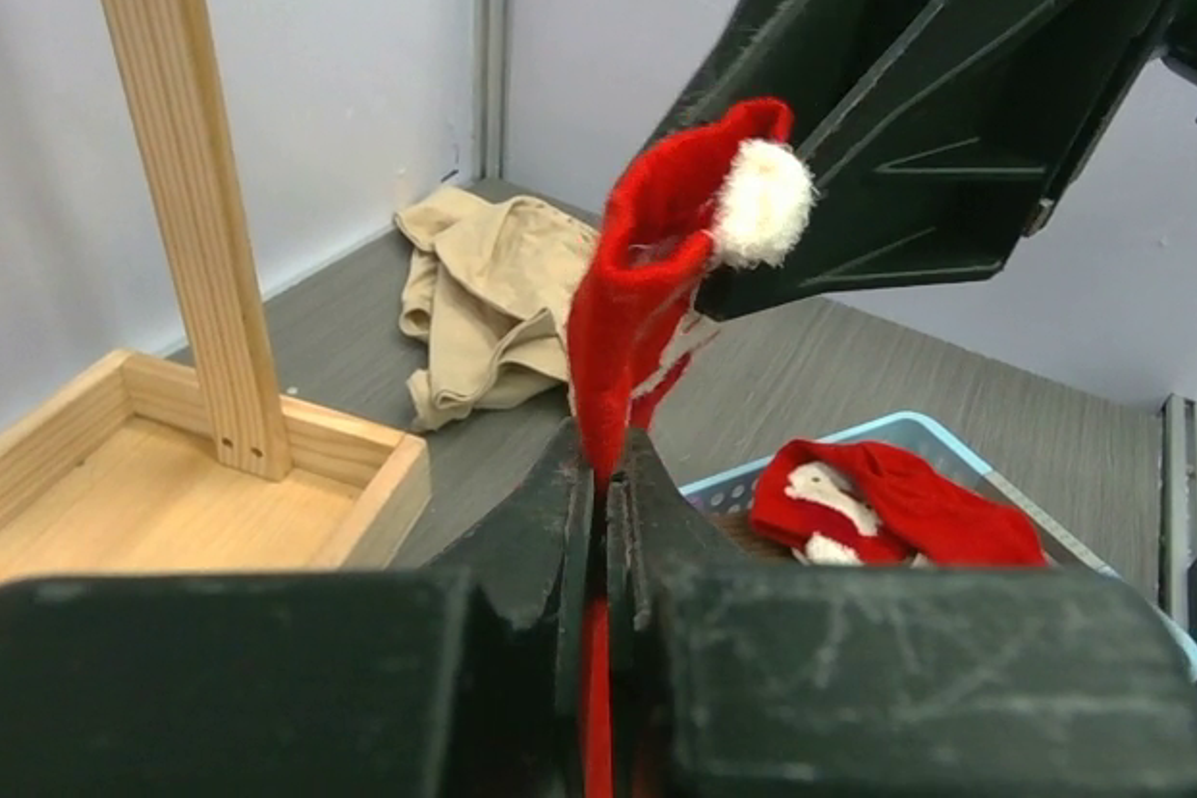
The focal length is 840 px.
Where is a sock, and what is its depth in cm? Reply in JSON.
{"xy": [951, 527], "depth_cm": 41.3}
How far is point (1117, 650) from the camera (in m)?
0.032
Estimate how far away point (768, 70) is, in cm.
15.5
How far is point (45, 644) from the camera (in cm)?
3.3
